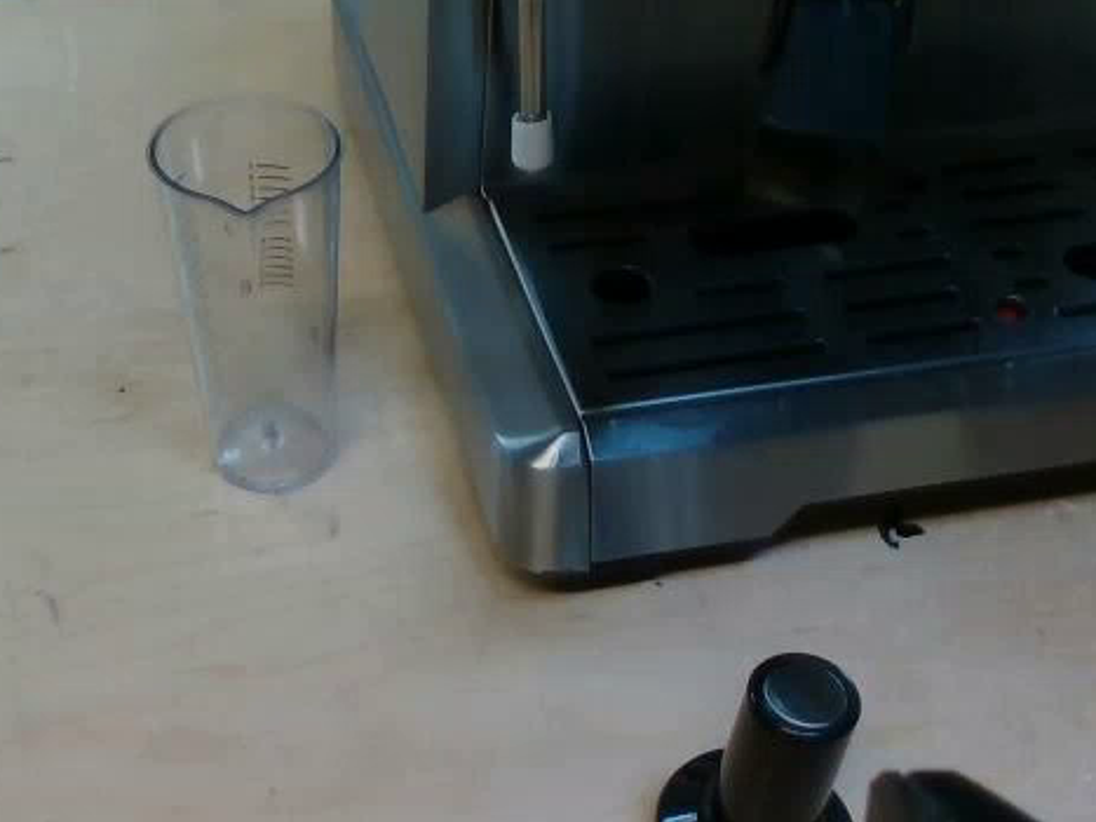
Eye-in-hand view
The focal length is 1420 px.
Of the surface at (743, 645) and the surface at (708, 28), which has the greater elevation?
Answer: It's the surface at (708, 28).
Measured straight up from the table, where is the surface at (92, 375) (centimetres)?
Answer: It's 0 cm up.
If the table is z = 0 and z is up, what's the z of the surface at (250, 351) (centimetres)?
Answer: It's 6 cm up.
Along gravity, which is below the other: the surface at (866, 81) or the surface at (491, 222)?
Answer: The surface at (491, 222) is lower.
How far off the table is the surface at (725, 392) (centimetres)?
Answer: It's 6 cm up.
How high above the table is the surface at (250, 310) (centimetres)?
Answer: Its height is 8 cm.
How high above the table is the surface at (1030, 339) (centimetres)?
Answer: It's 6 cm up.
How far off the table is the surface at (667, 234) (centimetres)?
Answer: Its height is 6 cm.
